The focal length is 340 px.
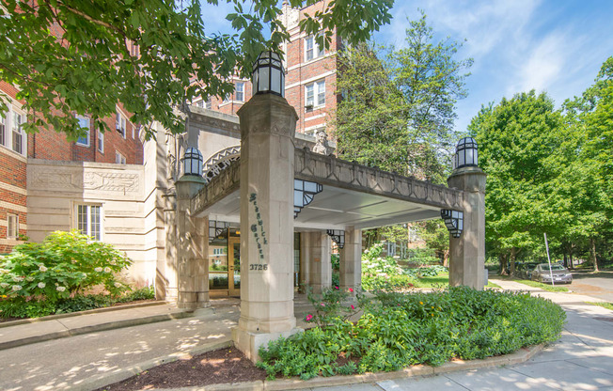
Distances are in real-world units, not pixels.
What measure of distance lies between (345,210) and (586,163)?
24.8 meters

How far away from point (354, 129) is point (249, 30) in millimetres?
18325

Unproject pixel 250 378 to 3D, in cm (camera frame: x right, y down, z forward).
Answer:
(-84, 276, 519)

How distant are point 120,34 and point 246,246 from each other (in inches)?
190

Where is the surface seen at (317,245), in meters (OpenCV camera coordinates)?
(0.55, 2.54, 17.34)

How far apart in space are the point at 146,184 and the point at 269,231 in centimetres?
1070

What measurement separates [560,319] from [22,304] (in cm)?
1465

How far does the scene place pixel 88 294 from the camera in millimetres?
11758

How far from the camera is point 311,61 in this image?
2727cm

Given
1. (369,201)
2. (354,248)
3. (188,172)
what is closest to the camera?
(369,201)

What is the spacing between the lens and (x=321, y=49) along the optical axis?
6.63 metres

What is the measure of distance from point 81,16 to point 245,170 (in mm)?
3708

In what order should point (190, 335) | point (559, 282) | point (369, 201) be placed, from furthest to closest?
point (559, 282), point (369, 201), point (190, 335)

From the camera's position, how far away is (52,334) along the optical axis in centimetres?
803

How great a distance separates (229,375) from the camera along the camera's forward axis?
530 cm

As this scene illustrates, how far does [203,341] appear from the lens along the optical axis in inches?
284

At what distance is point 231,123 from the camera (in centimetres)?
1570

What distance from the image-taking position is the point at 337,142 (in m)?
24.6

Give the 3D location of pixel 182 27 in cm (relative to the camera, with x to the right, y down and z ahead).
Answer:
(-217, -294, 602)

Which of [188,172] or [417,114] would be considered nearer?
[188,172]

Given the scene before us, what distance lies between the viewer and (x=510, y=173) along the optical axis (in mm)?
26141

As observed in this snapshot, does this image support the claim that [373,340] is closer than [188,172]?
Yes

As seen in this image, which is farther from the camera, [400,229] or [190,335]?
[400,229]
